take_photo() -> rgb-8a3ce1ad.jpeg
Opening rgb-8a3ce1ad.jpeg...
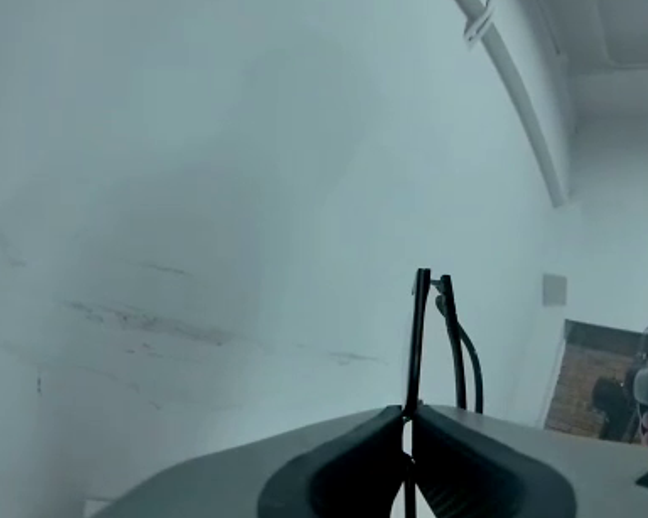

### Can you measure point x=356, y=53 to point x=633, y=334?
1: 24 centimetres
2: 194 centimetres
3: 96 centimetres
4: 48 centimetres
2

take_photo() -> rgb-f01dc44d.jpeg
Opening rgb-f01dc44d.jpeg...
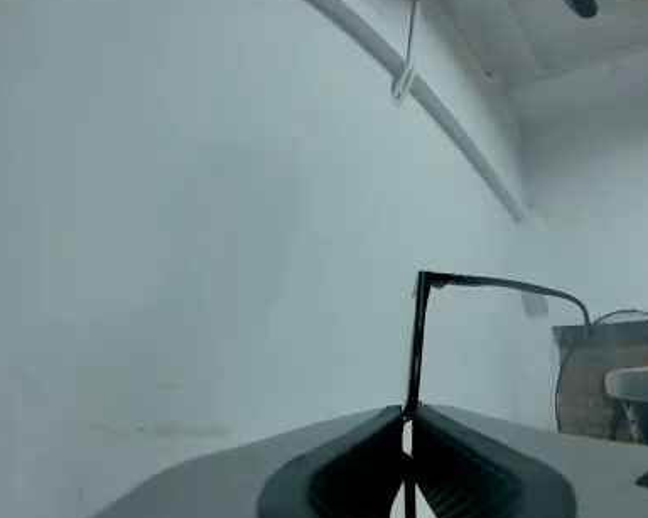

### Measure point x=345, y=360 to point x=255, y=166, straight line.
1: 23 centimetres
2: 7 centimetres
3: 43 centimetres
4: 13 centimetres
3

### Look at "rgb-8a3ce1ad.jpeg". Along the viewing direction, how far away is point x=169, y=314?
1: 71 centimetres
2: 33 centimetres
2

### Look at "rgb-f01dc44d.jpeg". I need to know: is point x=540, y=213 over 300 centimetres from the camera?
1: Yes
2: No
2

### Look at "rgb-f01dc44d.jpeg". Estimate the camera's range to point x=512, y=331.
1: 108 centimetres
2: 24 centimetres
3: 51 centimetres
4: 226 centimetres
1

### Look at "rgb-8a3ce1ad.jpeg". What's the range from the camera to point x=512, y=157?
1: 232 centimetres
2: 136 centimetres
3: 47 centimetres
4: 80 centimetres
4

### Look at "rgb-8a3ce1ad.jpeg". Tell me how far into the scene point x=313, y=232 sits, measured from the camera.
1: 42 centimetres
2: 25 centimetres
1

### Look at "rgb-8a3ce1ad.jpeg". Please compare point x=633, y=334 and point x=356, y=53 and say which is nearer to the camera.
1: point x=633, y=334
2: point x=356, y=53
2

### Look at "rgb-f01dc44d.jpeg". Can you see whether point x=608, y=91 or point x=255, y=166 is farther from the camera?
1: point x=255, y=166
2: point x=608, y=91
2

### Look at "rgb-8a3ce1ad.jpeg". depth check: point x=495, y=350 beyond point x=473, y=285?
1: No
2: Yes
2

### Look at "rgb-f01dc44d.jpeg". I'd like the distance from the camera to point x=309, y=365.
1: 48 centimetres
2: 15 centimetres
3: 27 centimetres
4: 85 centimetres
1

